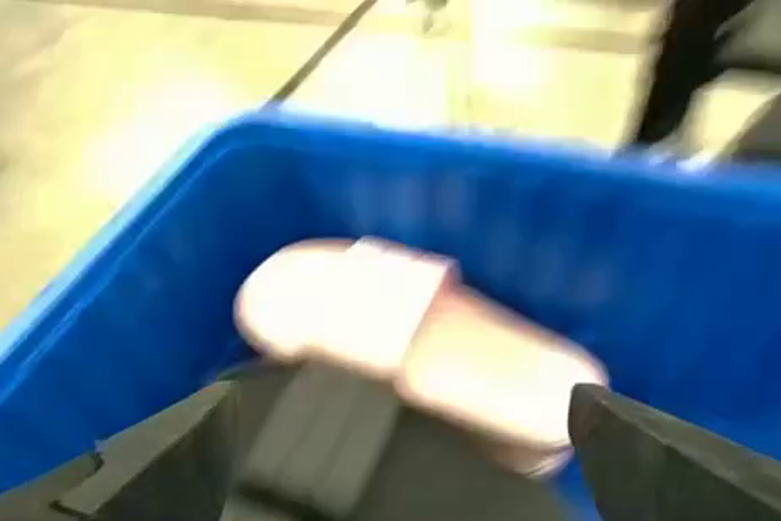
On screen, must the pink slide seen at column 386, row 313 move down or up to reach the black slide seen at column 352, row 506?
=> down
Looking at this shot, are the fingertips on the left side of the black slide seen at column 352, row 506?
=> Nope.
